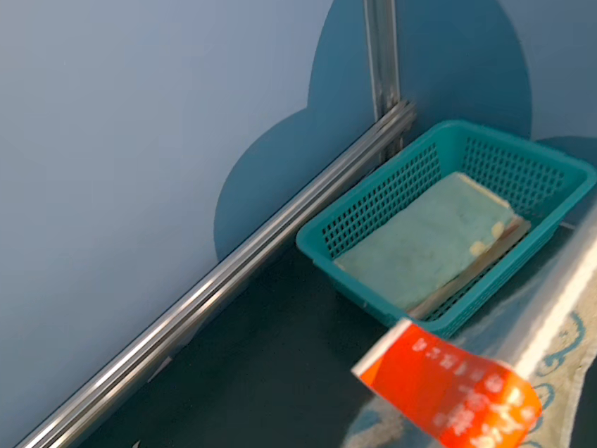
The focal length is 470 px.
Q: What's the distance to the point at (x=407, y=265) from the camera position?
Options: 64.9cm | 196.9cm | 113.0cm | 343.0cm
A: 64.9cm
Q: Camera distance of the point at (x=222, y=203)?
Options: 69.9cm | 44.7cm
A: 69.9cm
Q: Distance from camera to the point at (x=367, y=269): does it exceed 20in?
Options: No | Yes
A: Yes
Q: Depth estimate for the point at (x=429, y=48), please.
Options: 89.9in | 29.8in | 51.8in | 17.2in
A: 29.8in
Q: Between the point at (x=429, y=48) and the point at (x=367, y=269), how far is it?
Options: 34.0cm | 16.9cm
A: 34.0cm
